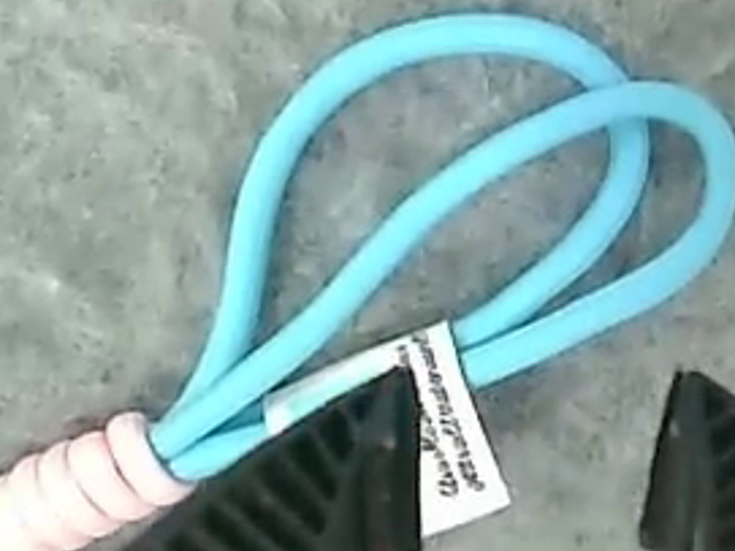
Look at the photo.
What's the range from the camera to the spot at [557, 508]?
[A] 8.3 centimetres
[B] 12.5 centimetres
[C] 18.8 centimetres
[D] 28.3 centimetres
[C] 18.8 centimetres
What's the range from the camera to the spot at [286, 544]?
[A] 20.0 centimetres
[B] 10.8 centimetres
[B] 10.8 centimetres
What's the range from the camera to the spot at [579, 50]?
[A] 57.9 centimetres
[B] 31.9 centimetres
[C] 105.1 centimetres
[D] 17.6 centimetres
[D] 17.6 centimetres
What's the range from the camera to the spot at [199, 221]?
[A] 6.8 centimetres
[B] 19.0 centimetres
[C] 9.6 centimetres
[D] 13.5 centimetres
[B] 19.0 centimetres
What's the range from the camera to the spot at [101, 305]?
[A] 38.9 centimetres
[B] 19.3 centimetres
[B] 19.3 centimetres
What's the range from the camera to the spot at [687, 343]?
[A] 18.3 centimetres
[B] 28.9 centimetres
[A] 18.3 centimetres
